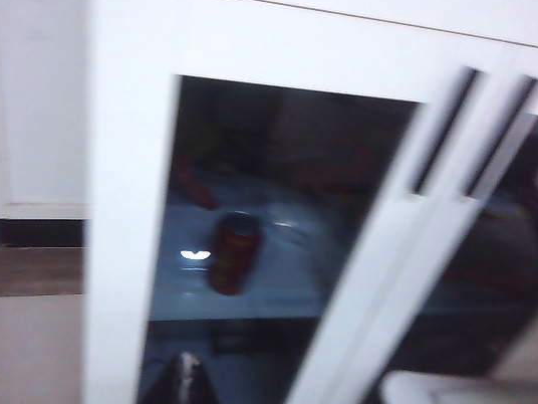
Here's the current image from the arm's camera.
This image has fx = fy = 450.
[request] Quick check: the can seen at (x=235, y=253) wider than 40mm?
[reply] Yes
